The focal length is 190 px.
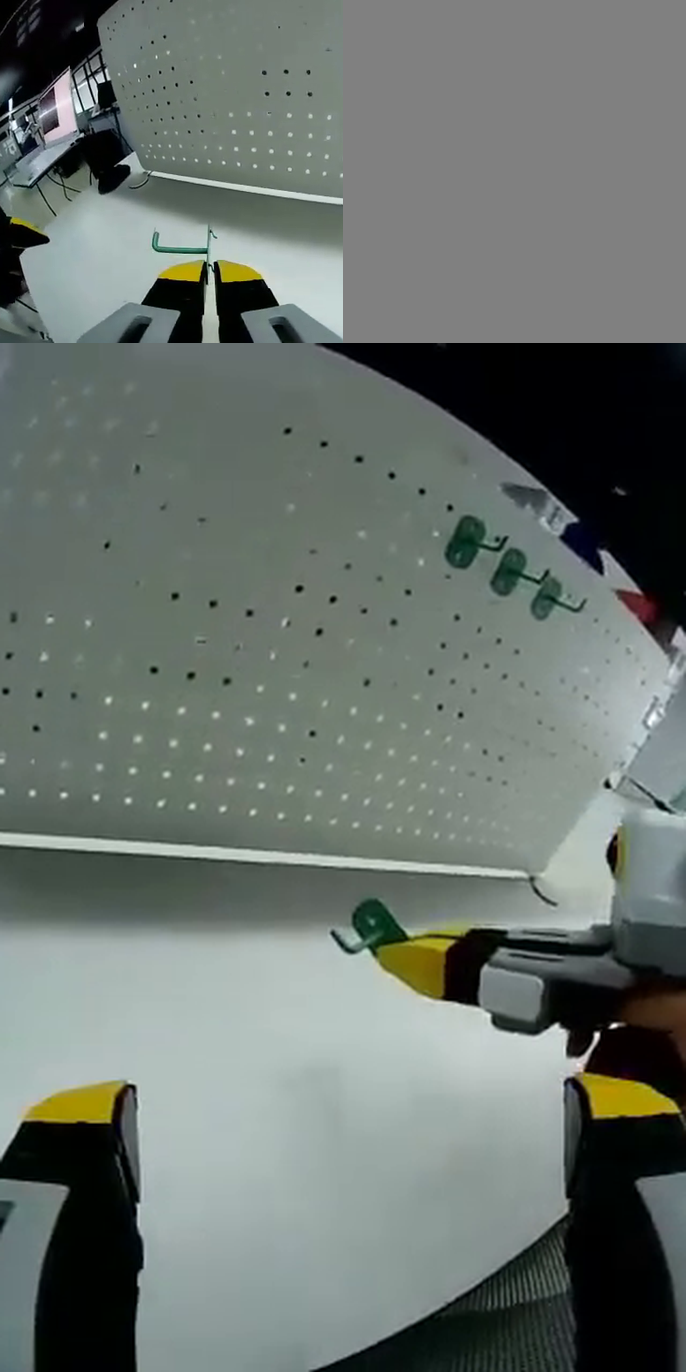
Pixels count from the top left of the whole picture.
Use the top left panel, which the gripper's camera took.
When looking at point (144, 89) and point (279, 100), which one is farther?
point (144, 89)

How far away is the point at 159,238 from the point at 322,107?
0.273 metres

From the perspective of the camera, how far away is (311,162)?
7.47 inches

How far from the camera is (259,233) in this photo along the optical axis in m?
0.208

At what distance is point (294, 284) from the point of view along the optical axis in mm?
134

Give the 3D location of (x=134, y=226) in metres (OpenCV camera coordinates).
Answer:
(-0.065, 0.091, 0.301)

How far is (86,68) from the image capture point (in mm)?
4633

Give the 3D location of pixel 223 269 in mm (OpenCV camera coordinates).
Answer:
(26, 53, 89)

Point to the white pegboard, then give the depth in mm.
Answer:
[312, 97], 149 mm

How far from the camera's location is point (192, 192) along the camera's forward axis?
327mm

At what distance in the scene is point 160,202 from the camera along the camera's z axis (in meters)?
0.336

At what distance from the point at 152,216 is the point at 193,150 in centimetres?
13.0

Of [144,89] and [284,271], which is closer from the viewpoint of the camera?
[284,271]

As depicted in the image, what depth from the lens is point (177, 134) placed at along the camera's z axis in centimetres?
31.3

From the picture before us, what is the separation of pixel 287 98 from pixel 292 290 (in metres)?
0.211

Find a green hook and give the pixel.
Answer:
(183, 249)

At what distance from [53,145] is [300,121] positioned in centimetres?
83.1

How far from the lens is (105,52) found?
0.308 m
